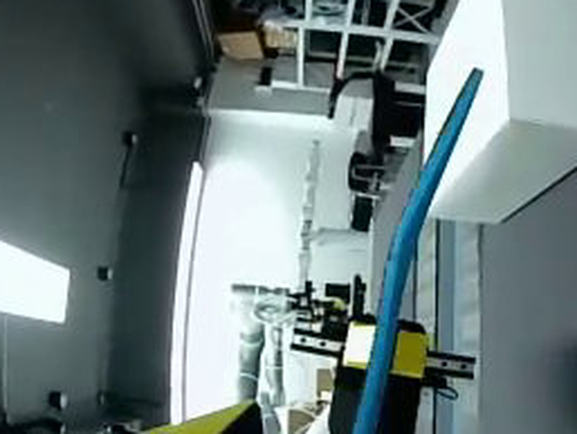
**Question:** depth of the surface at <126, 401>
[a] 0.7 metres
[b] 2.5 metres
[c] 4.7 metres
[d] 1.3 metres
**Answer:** [c] 4.7 metres

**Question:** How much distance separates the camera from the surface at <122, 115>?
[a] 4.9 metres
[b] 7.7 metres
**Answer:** [a] 4.9 metres

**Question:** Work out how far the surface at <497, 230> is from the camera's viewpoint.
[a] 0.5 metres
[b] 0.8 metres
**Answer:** [b] 0.8 metres

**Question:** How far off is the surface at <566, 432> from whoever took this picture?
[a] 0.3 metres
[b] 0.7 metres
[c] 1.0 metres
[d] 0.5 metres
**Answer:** [d] 0.5 metres

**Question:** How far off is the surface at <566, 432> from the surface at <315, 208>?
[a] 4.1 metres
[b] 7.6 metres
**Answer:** [a] 4.1 metres

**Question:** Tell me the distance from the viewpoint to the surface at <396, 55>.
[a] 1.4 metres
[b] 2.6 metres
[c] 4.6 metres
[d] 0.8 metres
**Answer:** [c] 4.6 metres

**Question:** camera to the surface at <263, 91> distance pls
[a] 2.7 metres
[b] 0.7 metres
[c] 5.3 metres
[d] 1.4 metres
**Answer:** [c] 5.3 metres

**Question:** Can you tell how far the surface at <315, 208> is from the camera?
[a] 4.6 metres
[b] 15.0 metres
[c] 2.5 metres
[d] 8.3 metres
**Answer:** [a] 4.6 metres

